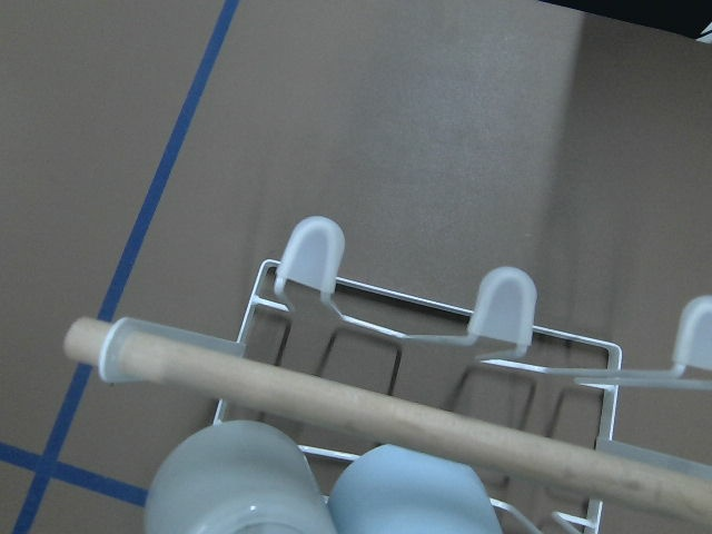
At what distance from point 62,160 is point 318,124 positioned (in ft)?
0.587

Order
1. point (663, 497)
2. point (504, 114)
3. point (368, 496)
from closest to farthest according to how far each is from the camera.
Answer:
point (663, 497) < point (368, 496) < point (504, 114)

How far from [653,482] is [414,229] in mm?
220

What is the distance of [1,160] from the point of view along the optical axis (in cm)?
35.6

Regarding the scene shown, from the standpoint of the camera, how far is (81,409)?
12.60 inches

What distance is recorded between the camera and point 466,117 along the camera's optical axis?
1.181ft

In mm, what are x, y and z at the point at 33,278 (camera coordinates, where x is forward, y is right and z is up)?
(338, -213, -9)

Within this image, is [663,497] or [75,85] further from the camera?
[75,85]

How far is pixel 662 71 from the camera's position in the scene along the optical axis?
1.202 feet

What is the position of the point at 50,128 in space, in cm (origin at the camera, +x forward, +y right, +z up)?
(36.1, -21.6, 9.6)

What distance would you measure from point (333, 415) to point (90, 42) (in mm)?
358

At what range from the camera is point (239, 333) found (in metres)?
0.319

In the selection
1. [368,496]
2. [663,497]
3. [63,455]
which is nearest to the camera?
[663,497]

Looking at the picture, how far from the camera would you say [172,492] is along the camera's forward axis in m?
0.192

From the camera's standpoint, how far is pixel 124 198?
0.349 meters

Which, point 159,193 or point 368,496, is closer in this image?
point 368,496

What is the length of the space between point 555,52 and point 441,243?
0.166 meters

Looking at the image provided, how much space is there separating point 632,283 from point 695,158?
0.102m

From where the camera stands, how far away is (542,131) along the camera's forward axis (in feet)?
1.172

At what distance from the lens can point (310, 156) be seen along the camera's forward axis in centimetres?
35.5

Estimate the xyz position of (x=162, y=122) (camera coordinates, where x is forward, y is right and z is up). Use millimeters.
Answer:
(361, -136, 100)

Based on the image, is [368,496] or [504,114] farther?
[504,114]

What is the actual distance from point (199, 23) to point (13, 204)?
7.17 inches
